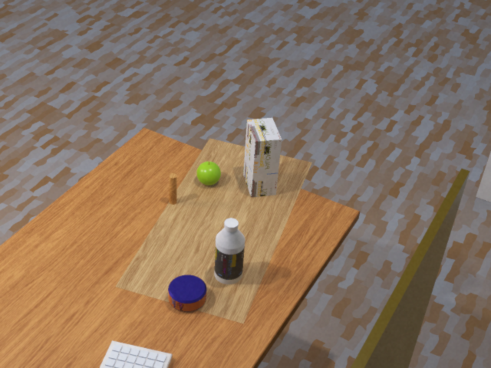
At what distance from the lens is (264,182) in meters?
1.91

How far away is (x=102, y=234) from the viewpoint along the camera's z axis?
1.80m

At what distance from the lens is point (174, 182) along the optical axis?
1.85 meters

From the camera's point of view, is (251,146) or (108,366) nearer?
(108,366)

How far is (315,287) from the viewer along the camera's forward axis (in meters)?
2.59

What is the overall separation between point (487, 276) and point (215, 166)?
1.27 m

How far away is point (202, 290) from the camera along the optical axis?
5.341 ft

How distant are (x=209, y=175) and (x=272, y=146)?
0.637ft

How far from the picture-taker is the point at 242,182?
1.98 meters

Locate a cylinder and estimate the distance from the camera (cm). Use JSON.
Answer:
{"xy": [173, 188], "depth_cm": 186.6}

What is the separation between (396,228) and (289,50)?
1402mm

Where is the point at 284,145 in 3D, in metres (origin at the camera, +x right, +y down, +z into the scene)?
(0.169, -0.169, 3.240)

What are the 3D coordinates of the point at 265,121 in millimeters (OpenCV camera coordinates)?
(50, -159, 1892)

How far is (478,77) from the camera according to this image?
12.419 ft

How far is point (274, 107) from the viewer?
136.49 inches

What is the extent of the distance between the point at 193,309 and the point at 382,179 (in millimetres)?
1651

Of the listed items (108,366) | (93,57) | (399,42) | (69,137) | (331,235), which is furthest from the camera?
(399,42)

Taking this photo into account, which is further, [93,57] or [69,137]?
[93,57]

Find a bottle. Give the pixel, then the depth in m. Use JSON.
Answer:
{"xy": [229, 253], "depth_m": 1.632}
